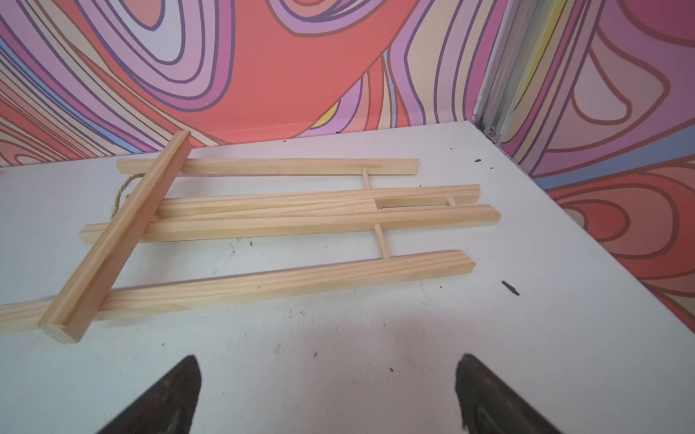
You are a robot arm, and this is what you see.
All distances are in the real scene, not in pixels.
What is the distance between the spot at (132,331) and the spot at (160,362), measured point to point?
39 millimeters
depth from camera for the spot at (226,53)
344 millimeters
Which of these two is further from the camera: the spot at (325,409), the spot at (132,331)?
The spot at (132,331)
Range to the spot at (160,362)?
173 millimeters
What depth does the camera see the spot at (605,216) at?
301 millimeters
